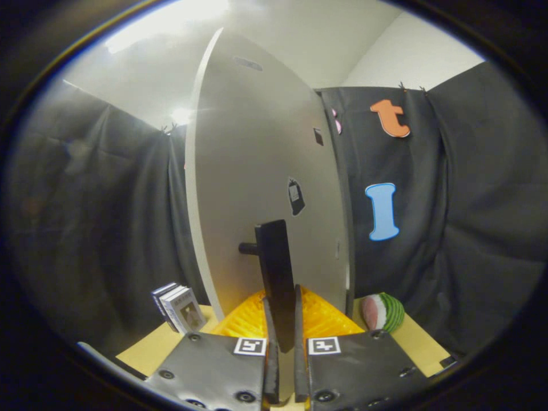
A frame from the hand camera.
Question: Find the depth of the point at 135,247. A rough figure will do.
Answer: 69 centimetres

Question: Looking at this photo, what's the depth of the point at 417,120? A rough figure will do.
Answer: 63 centimetres

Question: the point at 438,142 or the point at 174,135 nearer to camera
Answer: the point at 438,142

